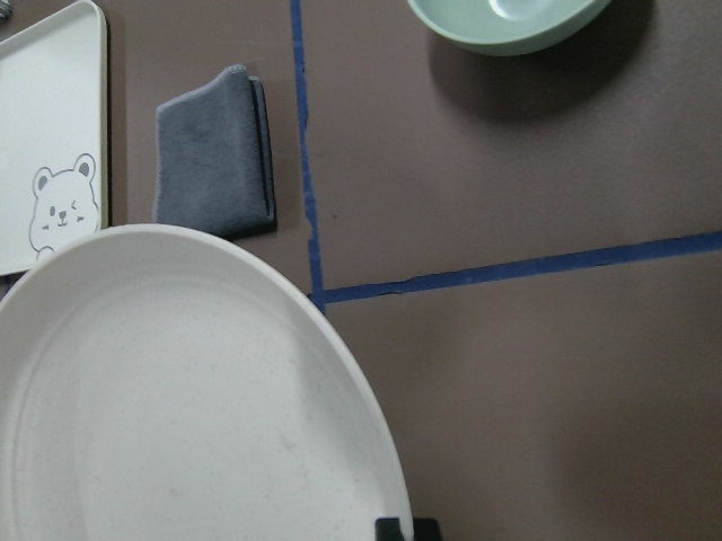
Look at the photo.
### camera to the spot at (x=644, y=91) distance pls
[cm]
about 29.7 centimeters

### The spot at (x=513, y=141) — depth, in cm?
about 32.9 centimeters

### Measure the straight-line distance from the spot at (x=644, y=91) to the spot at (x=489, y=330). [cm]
about 16.5 centimeters

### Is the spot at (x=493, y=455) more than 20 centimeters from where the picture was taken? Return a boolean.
true

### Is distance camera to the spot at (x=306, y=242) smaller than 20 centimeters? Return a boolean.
false

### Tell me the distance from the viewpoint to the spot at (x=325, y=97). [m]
about 0.396 meters

